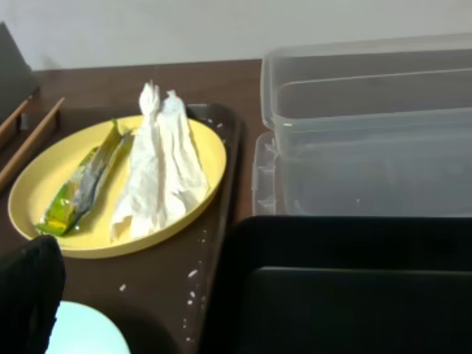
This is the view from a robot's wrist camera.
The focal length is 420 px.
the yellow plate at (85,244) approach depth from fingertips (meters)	0.180
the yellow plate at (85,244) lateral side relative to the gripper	left
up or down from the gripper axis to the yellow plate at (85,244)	down
